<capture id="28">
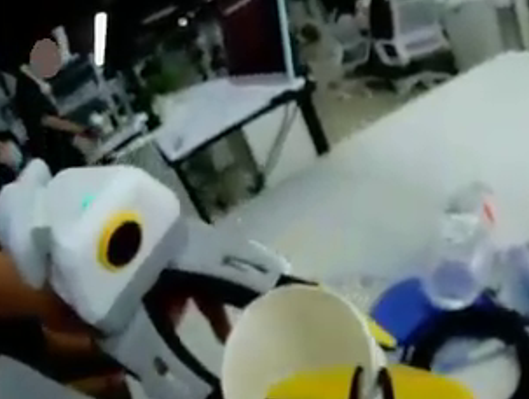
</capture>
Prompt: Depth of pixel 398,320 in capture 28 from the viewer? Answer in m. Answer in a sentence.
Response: Pixel 398,320 in capture 28 sits about 0.281m away.

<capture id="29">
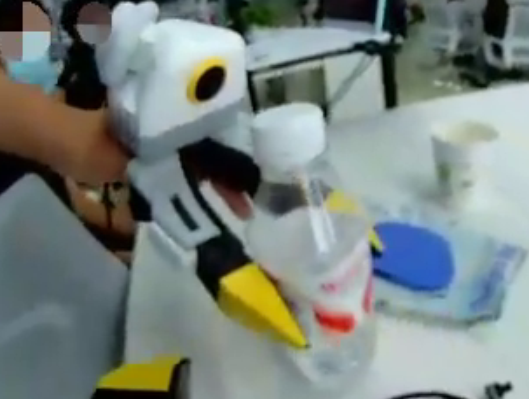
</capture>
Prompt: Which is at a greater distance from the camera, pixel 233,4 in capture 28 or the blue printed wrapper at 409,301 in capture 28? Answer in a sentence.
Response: Pixel 233,4 in capture 28, it's more distant.

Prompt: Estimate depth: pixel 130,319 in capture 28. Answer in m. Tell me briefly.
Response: 0.178m from the camera.

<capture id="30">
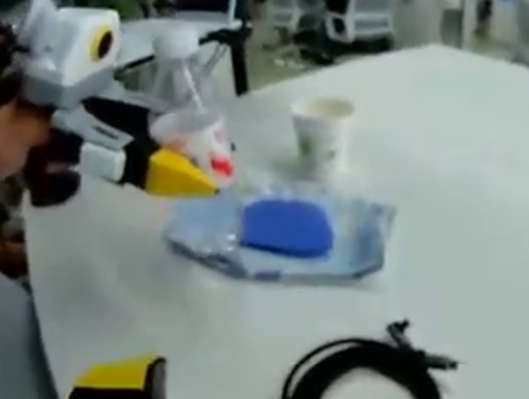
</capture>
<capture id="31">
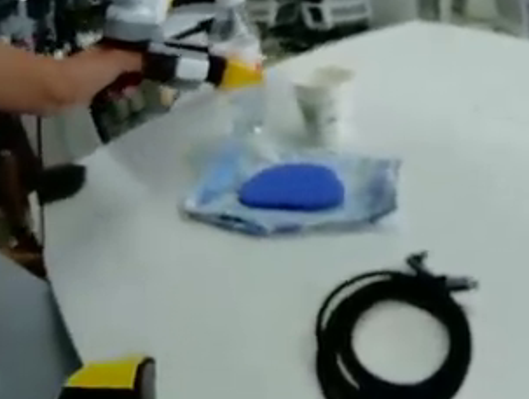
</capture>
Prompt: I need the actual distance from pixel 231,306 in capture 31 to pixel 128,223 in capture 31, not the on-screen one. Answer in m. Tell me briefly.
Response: About 0.189m, straight-line.

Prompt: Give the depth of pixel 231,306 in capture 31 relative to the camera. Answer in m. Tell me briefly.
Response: 0.279m, roughly.

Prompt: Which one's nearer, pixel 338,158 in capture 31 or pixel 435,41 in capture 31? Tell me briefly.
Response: Going with pixel 338,158 in capture 31.

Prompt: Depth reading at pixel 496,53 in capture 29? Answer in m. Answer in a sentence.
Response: The camera is 2.433m from pixel 496,53 in capture 29.

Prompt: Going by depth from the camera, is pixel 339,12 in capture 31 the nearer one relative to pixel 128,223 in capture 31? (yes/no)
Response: no

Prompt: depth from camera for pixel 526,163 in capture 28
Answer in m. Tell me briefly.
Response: Looks like 0.395m.

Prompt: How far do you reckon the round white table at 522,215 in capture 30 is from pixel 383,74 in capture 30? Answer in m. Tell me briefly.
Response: 0.536m

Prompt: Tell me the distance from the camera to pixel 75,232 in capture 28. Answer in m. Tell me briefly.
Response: 0.139m or so.

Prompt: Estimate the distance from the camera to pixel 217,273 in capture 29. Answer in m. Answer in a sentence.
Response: The depth is 0.172m.

